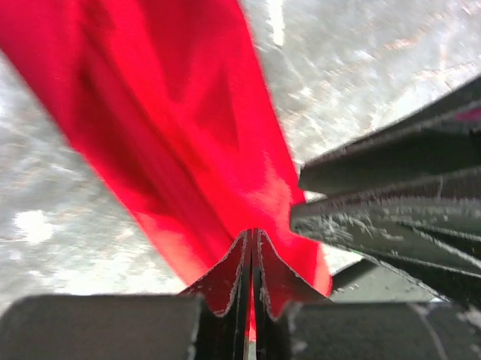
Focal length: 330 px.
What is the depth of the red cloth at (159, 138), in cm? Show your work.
Physical size ~ 9.0 cm
Opposite edges: (103, 180), (259, 64)
Apparent size = sqrt((259 - 103)**2 + (180 - 64)**2) = 194 px
Distance = focal length * physical size / apparent size = 330 * 9.0 / 194 = 15.3 cm
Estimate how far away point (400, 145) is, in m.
0.103
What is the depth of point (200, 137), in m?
0.156
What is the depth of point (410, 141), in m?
0.101
